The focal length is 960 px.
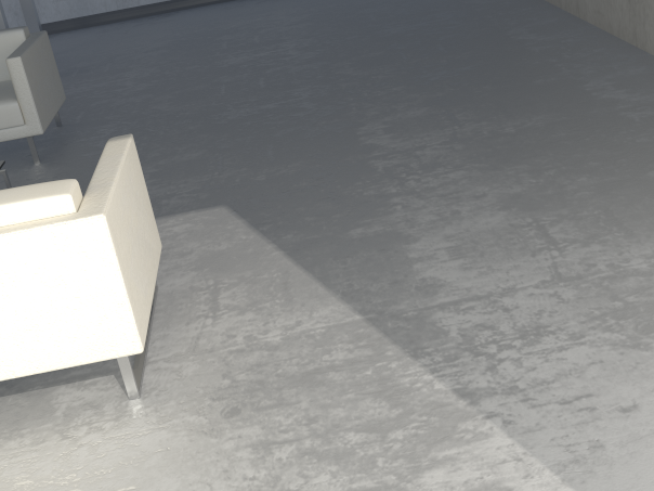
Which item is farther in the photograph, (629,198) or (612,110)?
(612,110)

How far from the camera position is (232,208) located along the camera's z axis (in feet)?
13.8

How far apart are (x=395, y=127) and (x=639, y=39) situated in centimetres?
164

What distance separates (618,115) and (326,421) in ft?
8.41

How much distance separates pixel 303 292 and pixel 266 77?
10.9ft

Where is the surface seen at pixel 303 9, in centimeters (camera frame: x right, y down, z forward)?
(-21, -210, 857)

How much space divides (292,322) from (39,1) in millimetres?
7500

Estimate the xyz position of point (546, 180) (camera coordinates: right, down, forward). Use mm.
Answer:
(890, -264, 3881)

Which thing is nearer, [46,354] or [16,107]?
[46,354]

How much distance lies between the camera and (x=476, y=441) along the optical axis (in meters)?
2.38

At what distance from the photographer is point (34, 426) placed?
2818 millimetres

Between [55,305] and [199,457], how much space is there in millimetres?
603

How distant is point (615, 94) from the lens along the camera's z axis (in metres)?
4.76

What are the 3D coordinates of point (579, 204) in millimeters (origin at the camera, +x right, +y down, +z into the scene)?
(954, -155, 3605)

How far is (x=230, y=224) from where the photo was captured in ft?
13.2

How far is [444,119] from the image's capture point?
4.86 metres

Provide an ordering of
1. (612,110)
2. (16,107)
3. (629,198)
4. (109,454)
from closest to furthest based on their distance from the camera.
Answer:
(109,454)
(629,198)
(612,110)
(16,107)

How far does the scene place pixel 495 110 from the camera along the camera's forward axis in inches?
192

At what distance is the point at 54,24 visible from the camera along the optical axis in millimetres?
9688

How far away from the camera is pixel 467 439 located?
7.86 feet

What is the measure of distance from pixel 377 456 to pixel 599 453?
54 cm

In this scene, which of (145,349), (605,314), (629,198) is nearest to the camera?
(605,314)

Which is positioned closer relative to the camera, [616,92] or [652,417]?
[652,417]
